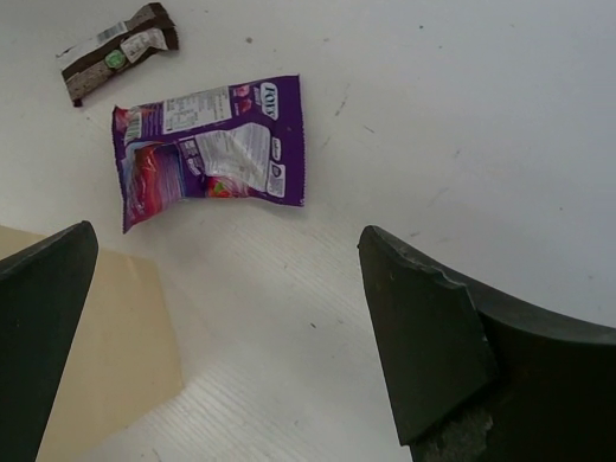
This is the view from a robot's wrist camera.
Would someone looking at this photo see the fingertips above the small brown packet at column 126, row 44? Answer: No.
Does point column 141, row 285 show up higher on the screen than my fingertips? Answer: No.
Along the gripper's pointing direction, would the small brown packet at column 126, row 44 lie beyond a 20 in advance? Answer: no
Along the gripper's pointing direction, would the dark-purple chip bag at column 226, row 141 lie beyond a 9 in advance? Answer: no
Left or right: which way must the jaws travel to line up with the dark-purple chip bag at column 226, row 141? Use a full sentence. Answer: To line up with the dark-purple chip bag at column 226, row 141, the gripper must shift left.
